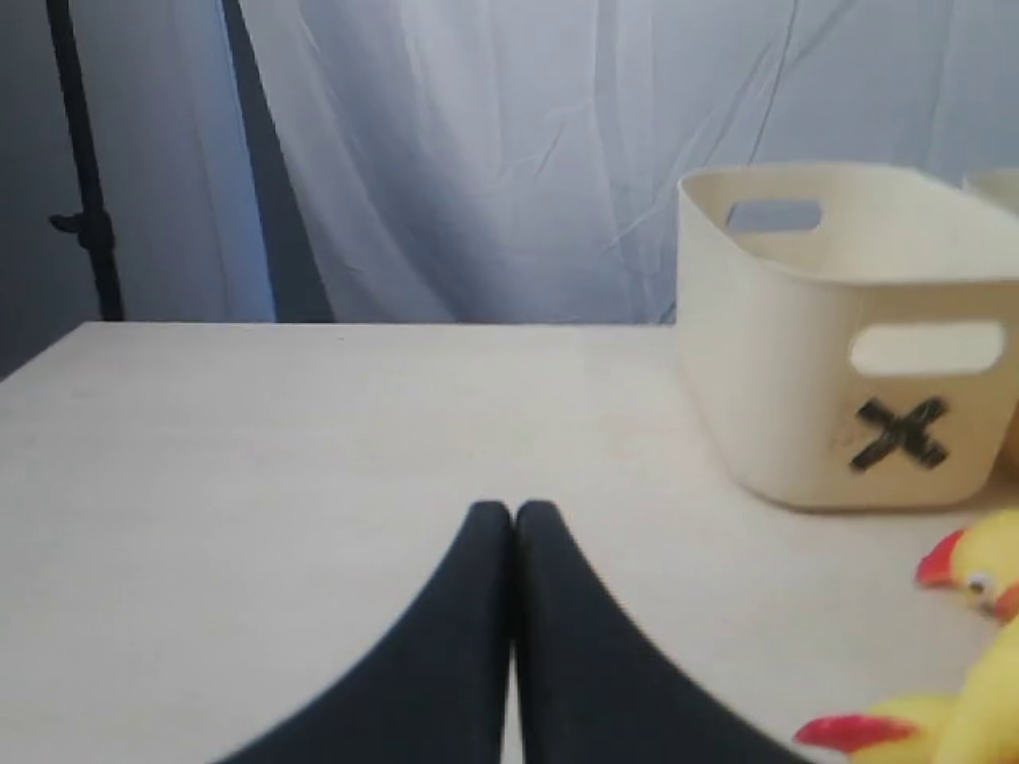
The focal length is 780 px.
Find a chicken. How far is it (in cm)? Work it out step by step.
Pixel: (900, 731)
Edge pixels: (800, 729), (943, 729)
Apparent span = 943 − 800 = 143 px
Real span ≈ 4.9 cm
Distance from the camera = focal length × real span ÷ apparent span = 780 × 4.9 ÷ 143 = 26.7 cm
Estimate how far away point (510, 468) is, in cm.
50.2
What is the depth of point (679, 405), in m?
0.576
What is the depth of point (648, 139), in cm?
77.4
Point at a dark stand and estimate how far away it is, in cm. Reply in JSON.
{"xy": [93, 226], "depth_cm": 77.3}
